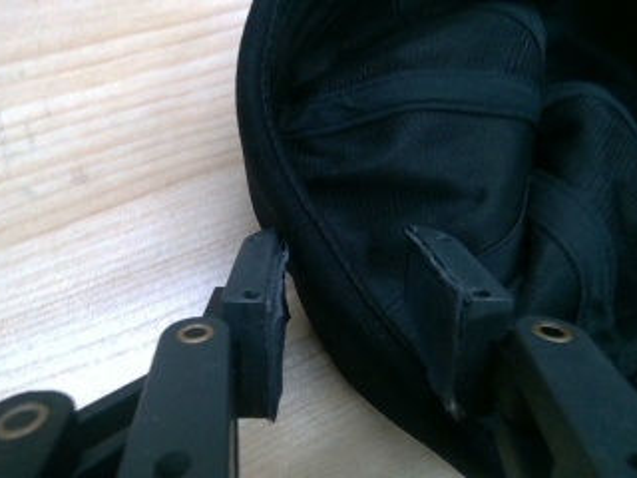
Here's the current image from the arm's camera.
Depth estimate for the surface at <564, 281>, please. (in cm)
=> 11.9 cm
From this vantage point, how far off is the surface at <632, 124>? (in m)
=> 0.150 m
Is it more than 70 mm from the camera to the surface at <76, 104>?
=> yes
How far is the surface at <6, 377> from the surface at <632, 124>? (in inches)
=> 8.2 in
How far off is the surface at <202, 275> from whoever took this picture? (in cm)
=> 12.9 cm
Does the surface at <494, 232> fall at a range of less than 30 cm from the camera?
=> yes
